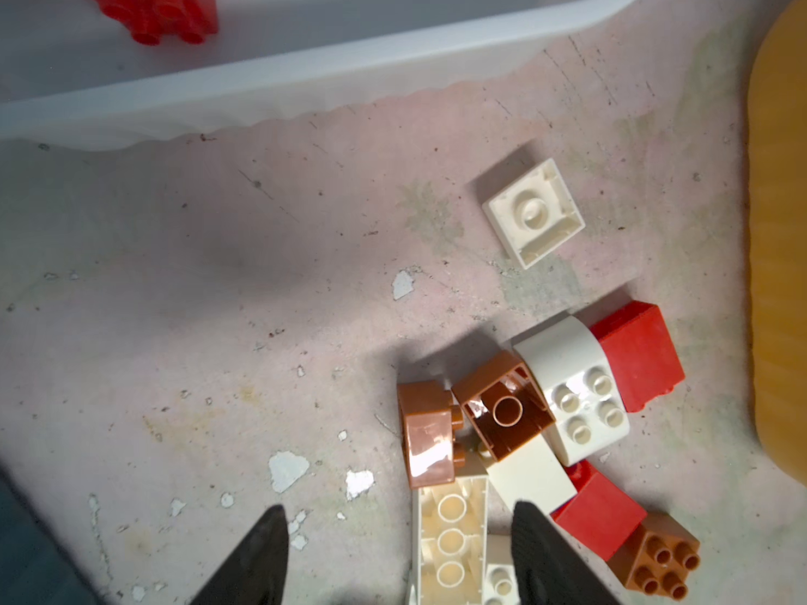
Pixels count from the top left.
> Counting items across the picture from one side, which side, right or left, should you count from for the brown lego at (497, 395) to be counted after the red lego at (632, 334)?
Right
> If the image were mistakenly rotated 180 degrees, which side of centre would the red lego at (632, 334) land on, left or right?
Left
